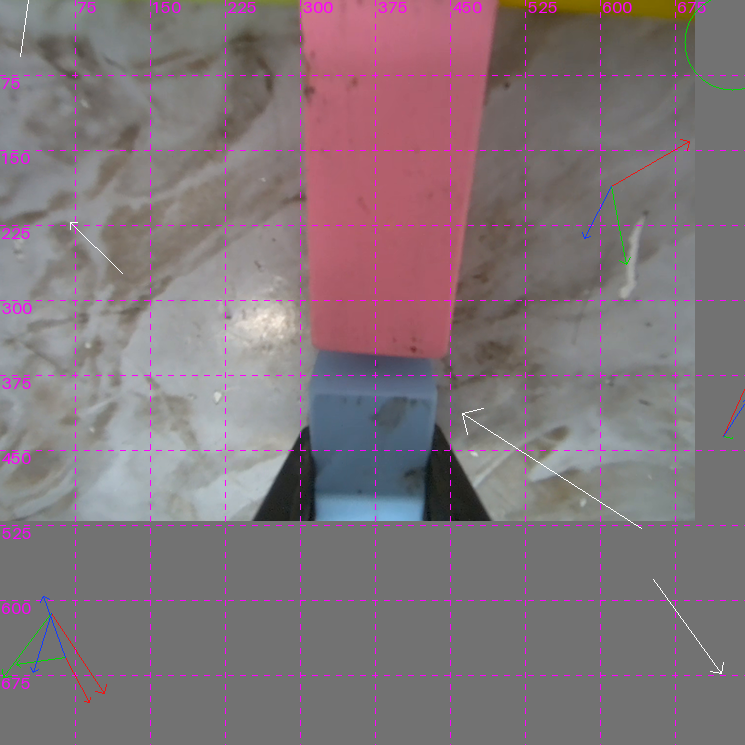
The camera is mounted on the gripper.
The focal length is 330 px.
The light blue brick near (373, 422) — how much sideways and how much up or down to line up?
Correction is 0mm to the left and 23mm up.

